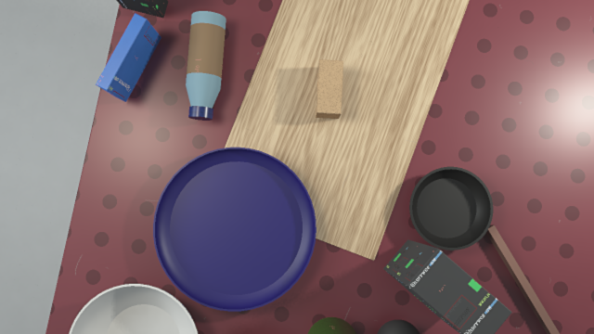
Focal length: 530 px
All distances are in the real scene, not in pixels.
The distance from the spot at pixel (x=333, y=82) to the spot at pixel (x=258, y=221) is 19.9 cm.
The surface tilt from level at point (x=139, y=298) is 45°.
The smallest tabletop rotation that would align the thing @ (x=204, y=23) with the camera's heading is 4°.
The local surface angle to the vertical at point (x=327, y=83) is 90°.
